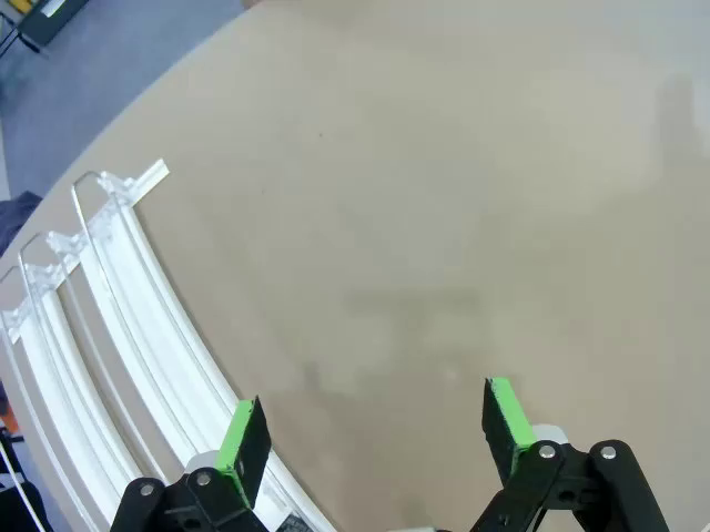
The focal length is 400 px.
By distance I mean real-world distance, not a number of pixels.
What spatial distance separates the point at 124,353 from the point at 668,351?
0.396 meters

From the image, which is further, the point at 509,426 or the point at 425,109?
the point at 425,109

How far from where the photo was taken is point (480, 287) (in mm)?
243

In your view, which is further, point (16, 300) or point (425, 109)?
point (16, 300)

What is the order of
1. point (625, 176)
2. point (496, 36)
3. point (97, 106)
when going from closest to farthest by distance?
point (625, 176), point (496, 36), point (97, 106)

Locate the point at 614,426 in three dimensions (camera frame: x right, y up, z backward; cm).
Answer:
(16.7, -9.3, -22.0)

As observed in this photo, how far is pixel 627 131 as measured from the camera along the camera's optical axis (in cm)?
24.0

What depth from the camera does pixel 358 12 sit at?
27.9 centimetres

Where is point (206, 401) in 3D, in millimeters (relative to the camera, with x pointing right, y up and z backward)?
(-106, -79, -252)

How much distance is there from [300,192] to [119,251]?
15.5cm

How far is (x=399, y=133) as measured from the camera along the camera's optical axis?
10.31 inches

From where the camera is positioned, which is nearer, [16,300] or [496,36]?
[496,36]

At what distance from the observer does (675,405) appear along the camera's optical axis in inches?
8.40

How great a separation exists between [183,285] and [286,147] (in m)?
0.124

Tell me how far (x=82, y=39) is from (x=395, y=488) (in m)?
2.176

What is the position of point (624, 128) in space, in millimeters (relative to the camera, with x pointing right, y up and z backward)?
(196, 119, -240)

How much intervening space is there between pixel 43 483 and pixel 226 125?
0.384 m

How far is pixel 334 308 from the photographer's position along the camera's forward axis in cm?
25.4

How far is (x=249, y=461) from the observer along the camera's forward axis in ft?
0.358

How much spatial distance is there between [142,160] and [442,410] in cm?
30.1

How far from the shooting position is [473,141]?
255 mm

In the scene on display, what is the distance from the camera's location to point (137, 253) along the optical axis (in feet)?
0.899

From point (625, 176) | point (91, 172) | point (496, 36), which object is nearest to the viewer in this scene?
point (625, 176)
